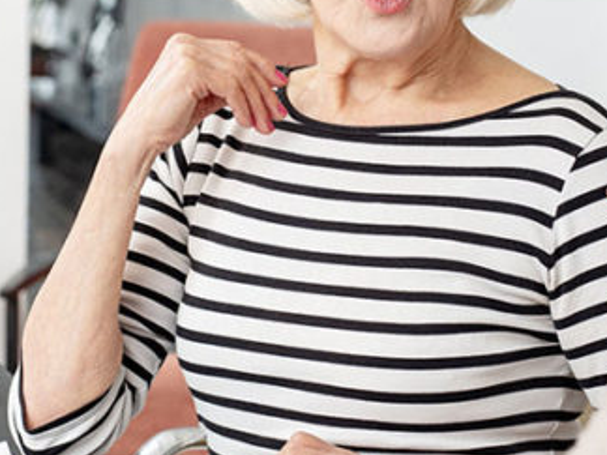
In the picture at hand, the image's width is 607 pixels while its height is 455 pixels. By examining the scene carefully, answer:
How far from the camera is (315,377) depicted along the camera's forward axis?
4.89 feet

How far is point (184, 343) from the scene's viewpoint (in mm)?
1566

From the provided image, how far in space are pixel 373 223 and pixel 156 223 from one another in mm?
233

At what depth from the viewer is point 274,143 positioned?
1.60 m

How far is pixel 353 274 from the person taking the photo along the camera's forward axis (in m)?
1.50

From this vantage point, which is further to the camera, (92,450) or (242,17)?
(242,17)

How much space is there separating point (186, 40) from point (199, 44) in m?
0.01

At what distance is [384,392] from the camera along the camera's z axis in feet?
4.82

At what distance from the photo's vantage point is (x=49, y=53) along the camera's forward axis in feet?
10.6

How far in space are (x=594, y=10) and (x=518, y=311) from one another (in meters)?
2.25

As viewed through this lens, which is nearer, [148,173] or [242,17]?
[148,173]

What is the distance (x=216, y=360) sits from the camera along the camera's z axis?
1536 millimetres

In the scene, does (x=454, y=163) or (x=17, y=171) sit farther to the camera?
(x=17, y=171)

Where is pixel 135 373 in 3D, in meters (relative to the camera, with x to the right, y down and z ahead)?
(-0.16, 0.14, 1.57)

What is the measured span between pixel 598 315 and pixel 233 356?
0.34 meters

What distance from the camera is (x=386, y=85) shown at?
1.61m

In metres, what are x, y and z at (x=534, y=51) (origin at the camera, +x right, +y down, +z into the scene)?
(0.51, -0.39, 3.62)

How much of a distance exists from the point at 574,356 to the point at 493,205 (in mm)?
153

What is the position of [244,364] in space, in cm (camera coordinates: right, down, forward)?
(-6, 13, 152)

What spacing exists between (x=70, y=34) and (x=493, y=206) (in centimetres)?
191

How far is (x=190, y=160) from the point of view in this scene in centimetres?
163
